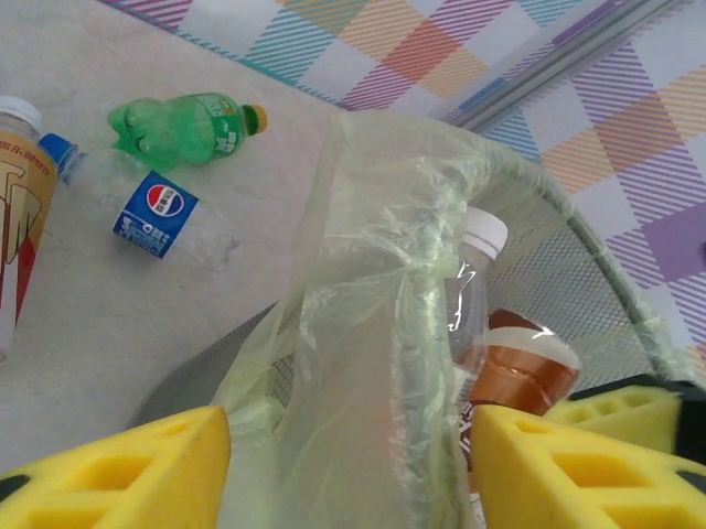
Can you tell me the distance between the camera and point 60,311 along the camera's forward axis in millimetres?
300

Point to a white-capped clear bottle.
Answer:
(481,274)

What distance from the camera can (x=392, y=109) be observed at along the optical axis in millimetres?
737

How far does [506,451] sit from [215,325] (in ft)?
1.106

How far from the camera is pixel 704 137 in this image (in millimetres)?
579

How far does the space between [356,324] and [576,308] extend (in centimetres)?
22.6

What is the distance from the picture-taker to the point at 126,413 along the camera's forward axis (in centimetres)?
30.5

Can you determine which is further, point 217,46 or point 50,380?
point 217,46

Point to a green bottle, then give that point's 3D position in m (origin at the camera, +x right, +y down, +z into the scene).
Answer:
(181, 127), at (-0.140, -0.118, 0.366)

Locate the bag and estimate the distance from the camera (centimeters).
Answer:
(364, 364), 11.0 centimeters

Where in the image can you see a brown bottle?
[524, 370]

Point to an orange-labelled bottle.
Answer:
(15, 220)

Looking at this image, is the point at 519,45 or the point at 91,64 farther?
the point at 519,45

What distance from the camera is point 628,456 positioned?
0.219 feet

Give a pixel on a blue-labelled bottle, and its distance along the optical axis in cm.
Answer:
[154, 208], 31.9 cm

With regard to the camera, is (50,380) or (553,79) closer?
(50,380)

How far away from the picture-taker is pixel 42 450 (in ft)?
0.872

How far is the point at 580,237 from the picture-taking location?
0.850 ft

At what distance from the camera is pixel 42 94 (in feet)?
1.144

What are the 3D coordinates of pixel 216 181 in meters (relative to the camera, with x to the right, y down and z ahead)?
(-0.132, -0.086, 0.440)

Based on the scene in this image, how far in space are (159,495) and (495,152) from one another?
0.549 feet

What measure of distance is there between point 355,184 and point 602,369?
0.240 metres

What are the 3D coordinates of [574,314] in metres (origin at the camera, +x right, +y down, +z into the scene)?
(0.151, 0.032, 0.287)
